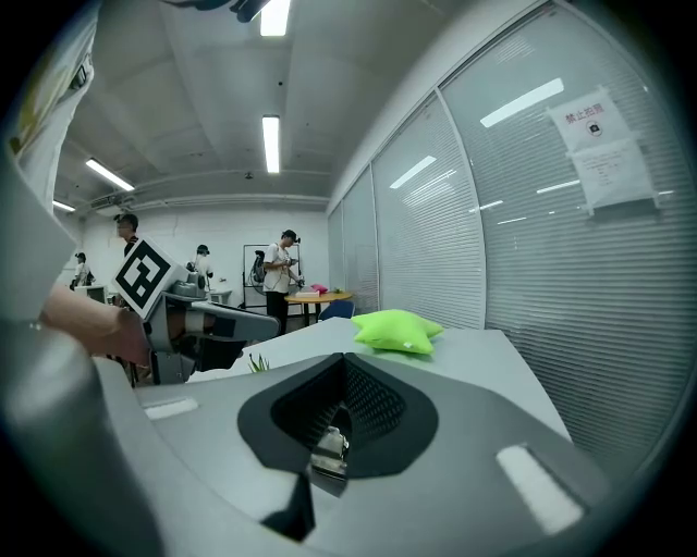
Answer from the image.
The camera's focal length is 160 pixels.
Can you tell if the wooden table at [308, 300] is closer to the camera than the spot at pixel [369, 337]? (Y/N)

N

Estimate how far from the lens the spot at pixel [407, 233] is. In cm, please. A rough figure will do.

Roughly 125 centimeters from the viewpoint.

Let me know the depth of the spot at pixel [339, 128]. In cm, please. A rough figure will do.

Depth: 222 centimeters.

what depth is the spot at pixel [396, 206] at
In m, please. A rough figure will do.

Approximately 1.35 meters.

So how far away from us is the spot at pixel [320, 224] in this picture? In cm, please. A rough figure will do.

That's 367 centimeters.

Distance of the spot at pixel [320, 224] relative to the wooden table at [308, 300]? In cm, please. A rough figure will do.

Best guess: 230 centimeters.

